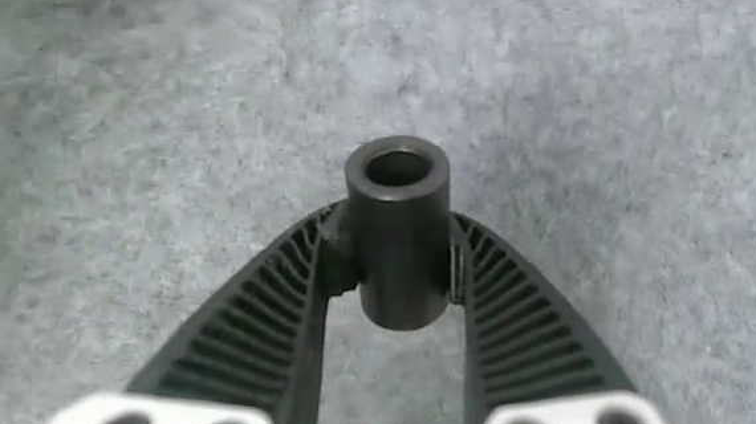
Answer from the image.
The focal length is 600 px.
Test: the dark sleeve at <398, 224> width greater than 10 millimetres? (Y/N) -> Y
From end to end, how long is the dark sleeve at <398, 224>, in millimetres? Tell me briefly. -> Lengthwise, the dark sleeve at <398, 224> comes in at around 41 millimetres.
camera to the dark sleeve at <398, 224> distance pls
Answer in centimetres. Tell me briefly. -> The range from the camera to the dark sleeve at <398, 224> is 11.2 centimetres.
